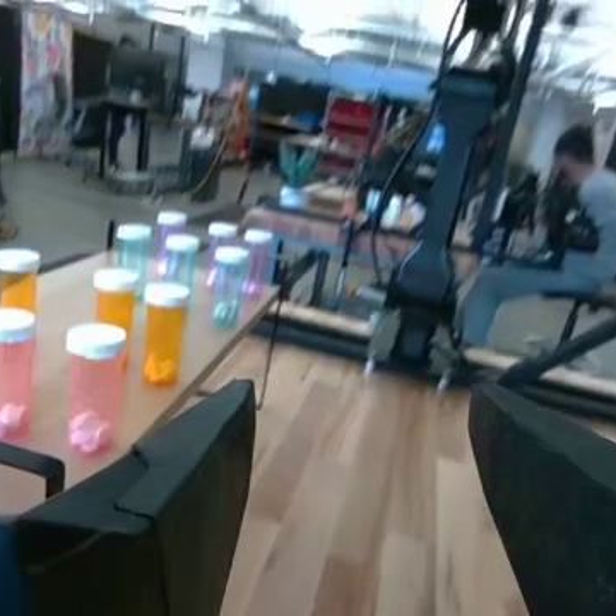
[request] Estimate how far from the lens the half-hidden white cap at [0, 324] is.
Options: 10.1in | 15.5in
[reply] 10.1in
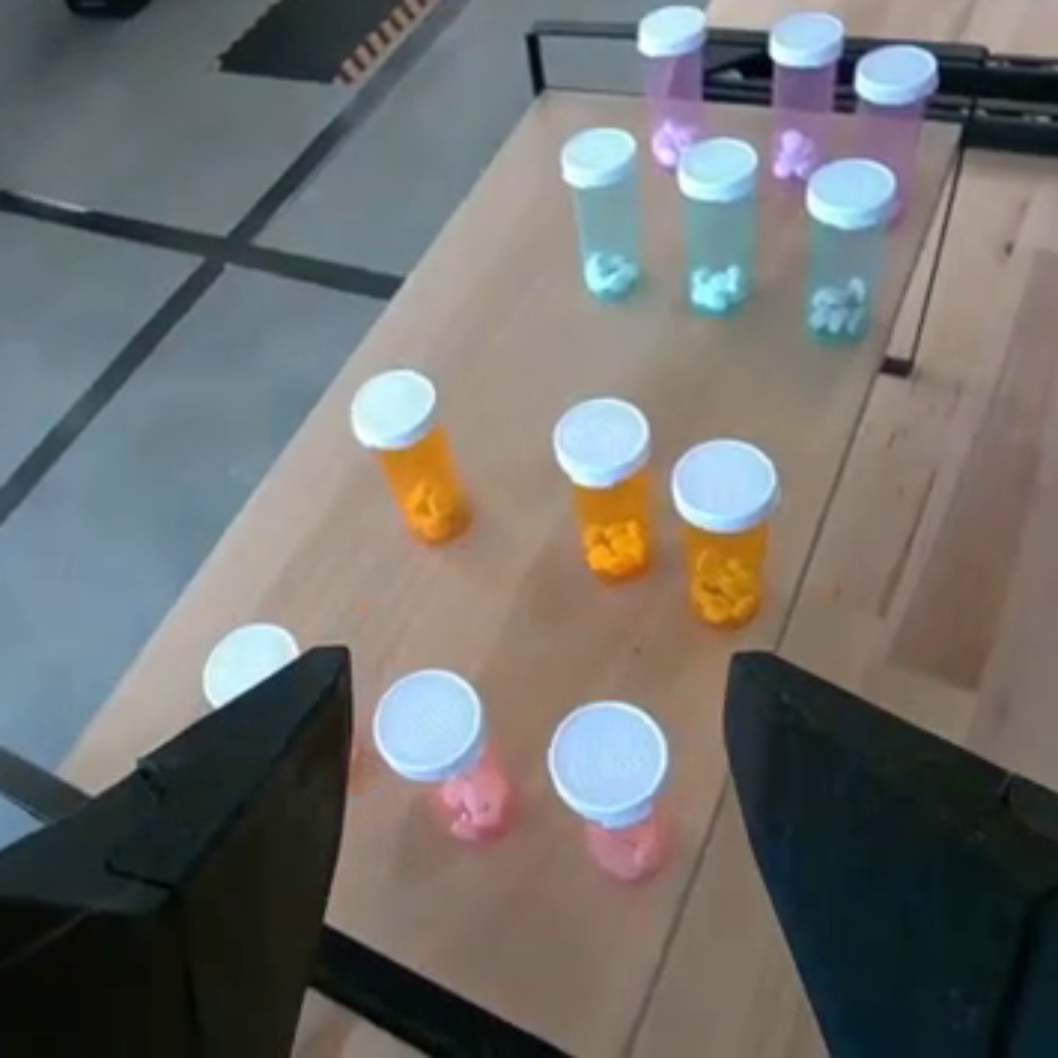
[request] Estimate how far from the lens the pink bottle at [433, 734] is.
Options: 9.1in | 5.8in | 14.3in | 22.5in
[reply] 9.1in
